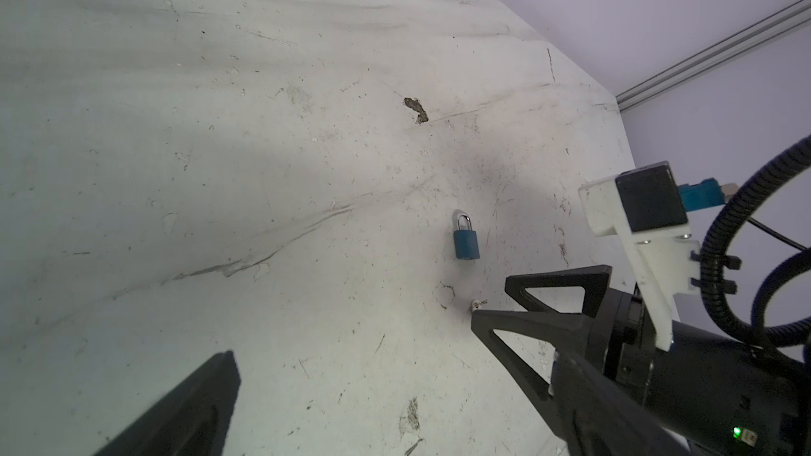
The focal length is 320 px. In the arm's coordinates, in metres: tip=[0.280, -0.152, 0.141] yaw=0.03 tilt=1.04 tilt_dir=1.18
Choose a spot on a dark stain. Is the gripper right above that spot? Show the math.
Dark stain: pixel (412, 103)
Where the gripper would land: (271, 367)
Offset right in the image ≈ 0.101 m
Offset up in the image ≈ 0.220 m
Image right, in the arm's axes = (cos(yaw), sin(yaw)) = (cos(0.03), sin(0.03)) = (1.000, 0.030)
Image up, in the arm's axes = (-sin(yaw), cos(yaw)) = (-0.030, 1.000)
Move = offset right · image right + offset up · image up = 0.101 · (1.000, 0.030) + 0.220 · (-0.030, 1.000) = (0.094, 0.223) m
Target = tip + move = (0.280, -0.152) + (0.094, 0.223) = (0.374, 0.071) m
Length of the move = √(0.094² + 0.223²) = 0.242 m
Lined up (within 0.02 m)? 0.242 ≥ 0.02, so no
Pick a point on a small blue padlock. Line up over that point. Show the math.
Small blue padlock: pixel (465, 237)
Where the gripper would land: (271, 367)
Offset right in the image ≈ 0.155 m
Offset up in the image ≈ 0.096 m
Image right, in the arm's axes = (cos(yaw), sin(yaw)) = (cos(0.03), sin(0.03)) = (1.000, 0.030)
Image up, in the arm's axes = (-sin(yaw), cos(yaw)) = (-0.030, 1.000)
Move = offset right · image right + offset up · image up = 0.155 · (1.000, 0.030) + 0.096 · (-0.030, 1.000) = (0.152, 0.101) m
Target = tip + move = (0.280, -0.152) + (0.152, 0.101) = (0.432, -0.051) m
Length of the move = √(0.152² + 0.101²) = 0.182 m
Lined up before the move (within 0.02 m)? 0.182 ≥ 0.02, so no
